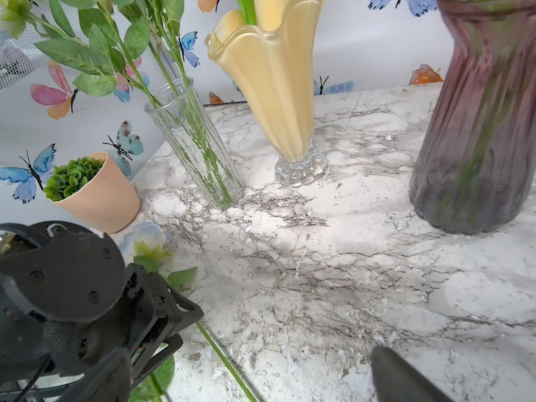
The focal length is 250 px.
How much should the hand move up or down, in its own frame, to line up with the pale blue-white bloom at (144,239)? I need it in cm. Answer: Go 11.8 cm down.
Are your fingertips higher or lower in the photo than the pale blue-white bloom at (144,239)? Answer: The fingertips are lower in the photo.
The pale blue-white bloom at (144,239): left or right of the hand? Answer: The answer is left.
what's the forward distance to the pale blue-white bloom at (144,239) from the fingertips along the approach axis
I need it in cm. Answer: Roughly 28.8 cm ahead of the tips.
